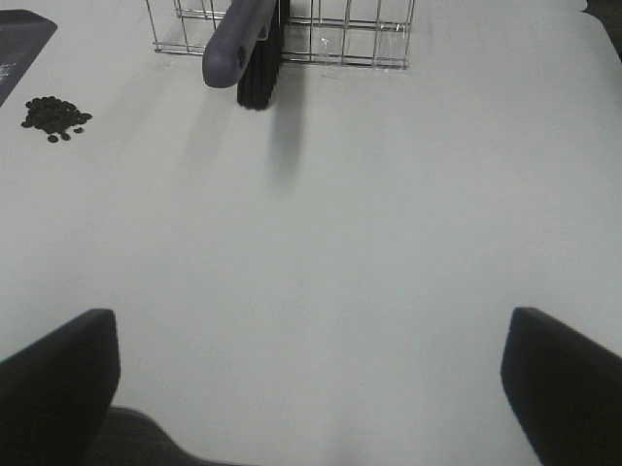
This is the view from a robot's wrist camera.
Let me know the depth of the spot at (522, 379).
A) 24 centimetres B) 49 centimetres C) 103 centimetres D) 11 centimetres
D
Need depth of the spot at (432, 97) from the camera.
A) 90 centimetres B) 54 centimetres
B
If I'm looking through this camera, how far away is the spot at (224, 303)?
A) 19 centimetres B) 38 centimetres C) 9 centimetres D) 77 centimetres
B
